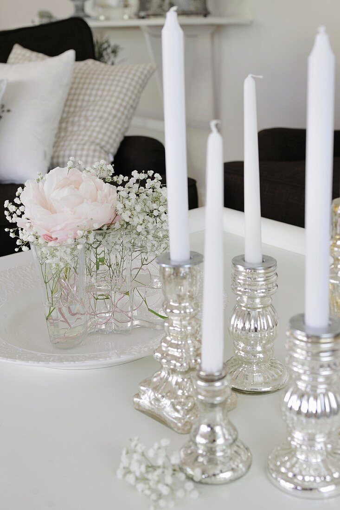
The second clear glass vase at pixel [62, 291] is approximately 1.9 inches in width.
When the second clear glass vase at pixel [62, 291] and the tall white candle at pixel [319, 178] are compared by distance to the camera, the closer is the tall white candle.
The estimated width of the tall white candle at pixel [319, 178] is 0.7 inches.
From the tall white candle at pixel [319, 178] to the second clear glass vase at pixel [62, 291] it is 15.6 inches.
